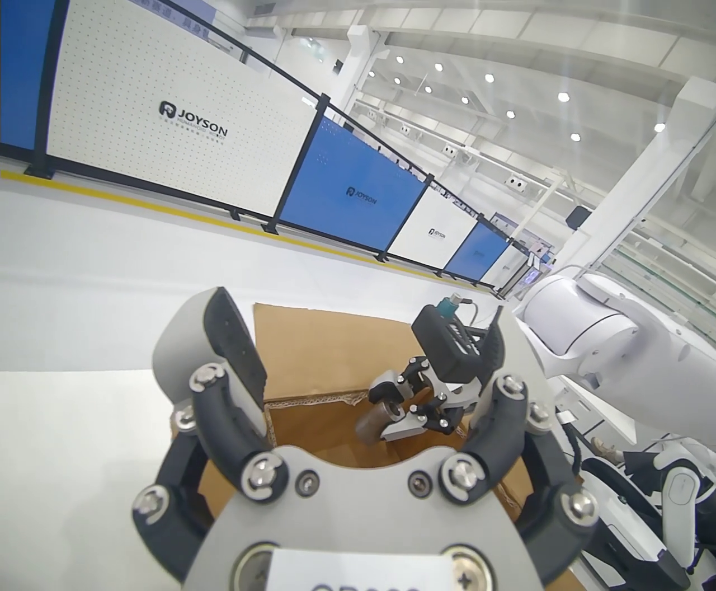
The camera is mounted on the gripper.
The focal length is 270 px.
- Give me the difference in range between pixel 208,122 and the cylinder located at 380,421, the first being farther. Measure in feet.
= 4.5
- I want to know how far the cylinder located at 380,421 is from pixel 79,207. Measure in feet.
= 6.6
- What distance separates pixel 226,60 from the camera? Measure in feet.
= 4.9
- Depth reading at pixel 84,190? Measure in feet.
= 4.9
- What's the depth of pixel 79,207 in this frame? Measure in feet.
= 4.4
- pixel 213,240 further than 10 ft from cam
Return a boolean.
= false
